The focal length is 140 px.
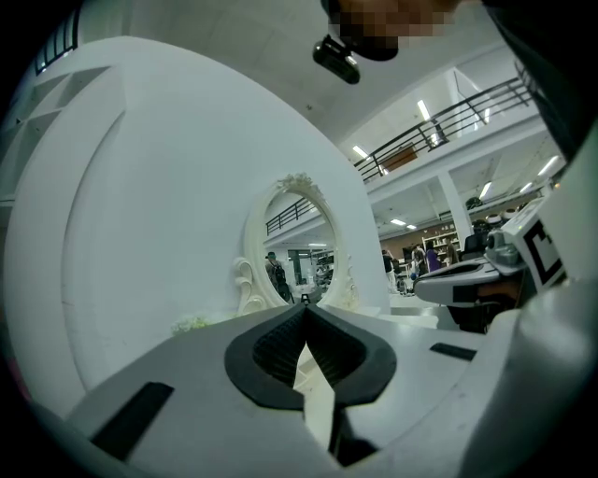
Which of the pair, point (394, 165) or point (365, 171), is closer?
point (394, 165)

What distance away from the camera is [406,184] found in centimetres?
236.9

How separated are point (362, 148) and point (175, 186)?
5.562m

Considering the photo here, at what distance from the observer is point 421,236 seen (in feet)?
18.034

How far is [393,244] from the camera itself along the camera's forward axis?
6.184 m

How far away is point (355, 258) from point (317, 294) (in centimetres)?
37.2

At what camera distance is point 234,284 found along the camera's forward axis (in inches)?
17.23

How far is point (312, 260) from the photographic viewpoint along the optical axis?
0.665 metres

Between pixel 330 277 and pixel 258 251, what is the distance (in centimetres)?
41.4

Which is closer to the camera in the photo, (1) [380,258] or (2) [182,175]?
(2) [182,175]

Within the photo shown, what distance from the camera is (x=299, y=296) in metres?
0.560

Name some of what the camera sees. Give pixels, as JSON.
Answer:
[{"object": "mirror", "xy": [299, 247]}]

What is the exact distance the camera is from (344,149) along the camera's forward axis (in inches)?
173.24

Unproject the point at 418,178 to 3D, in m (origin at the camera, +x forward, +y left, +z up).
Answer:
(2.157, -2.302, 1.168)

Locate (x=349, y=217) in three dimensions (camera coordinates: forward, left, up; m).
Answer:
(0.932, -0.342, 0.141)

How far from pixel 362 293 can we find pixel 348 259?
0.261m

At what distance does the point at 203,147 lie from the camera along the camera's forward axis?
0.467m

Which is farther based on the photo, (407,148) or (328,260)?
(407,148)
